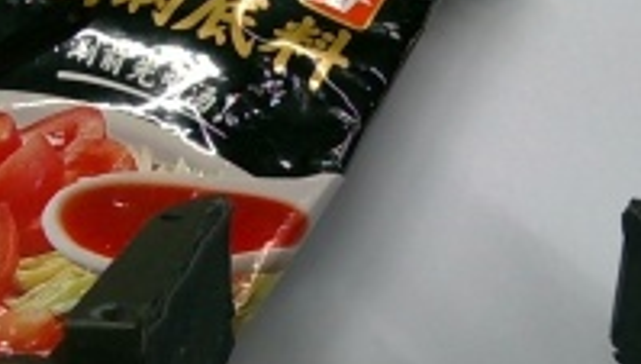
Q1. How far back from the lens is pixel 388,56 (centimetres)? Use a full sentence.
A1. Seen from the camera, pixel 388,56 lies at a depth of 15.5 centimetres.

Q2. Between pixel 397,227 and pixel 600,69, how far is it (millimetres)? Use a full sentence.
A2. The real-world distance between pixel 600,69 and pixel 397,227 is approximately 81 millimetres.

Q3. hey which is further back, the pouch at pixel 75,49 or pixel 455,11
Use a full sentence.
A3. When the pouch at pixel 75,49 and pixel 455,11 are compared by camera distance, the farther is pixel 455,11.

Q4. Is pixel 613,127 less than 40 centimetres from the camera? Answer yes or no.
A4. Yes

